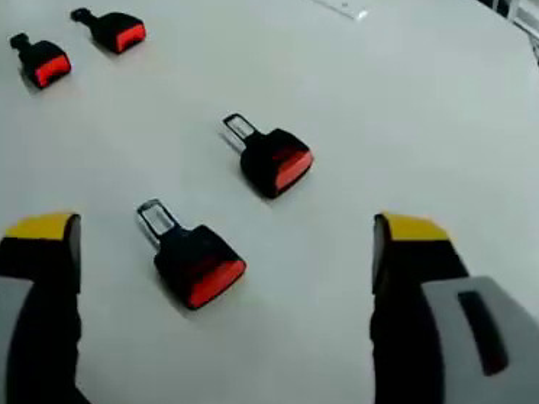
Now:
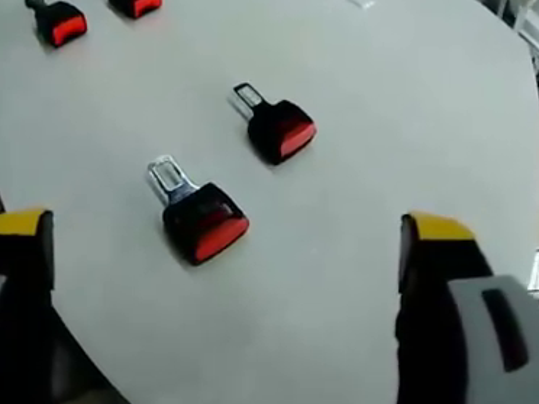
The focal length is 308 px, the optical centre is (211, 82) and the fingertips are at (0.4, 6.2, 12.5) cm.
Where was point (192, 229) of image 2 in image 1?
[185, 274]
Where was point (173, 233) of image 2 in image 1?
[166, 278]
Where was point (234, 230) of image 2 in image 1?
[229, 274]
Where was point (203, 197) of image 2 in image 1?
[195, 241]
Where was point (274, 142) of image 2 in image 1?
[269, 175]
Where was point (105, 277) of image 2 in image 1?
[100, 321]
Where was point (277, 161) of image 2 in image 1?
[273, 195]
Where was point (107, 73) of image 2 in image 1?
[92, 111]
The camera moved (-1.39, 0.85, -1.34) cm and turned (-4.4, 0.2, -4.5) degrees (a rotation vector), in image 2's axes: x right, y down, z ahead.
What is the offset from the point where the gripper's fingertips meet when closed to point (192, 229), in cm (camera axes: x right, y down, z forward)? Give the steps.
Same point in image 1: (185, 274)
Lens distortion: too large to triangulate
Estimated depth ≈ 19.1 cm
Right of the camera ≈ -1.3 cm
Down from the camera ≈ 9.9 cm
Offset = (right, down, depth) − fingertips = (-1.3, 9.9, 19.1) − (0.4, 6.2, 12.5) = (-1.7, 3.7, 6.6) cm
Would closing now pinch that exact spot? no
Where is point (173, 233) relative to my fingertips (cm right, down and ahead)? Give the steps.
Same point in image 1: (166, 278)
Lens distortion: too large to triangulate
Estimated depth ≈ 19.8 cm
Right of the camera ≈ -2.8 cm
Down from the camera ≈ 10.7 cm
Offset = (right, down, depth) − fingertips = (-2.8, 10.7, 19.8) − (0.4, 6.2, 12.5) = (-3.2, 4.5, 7.3) cm
Would closing now pinch that exact spot? no
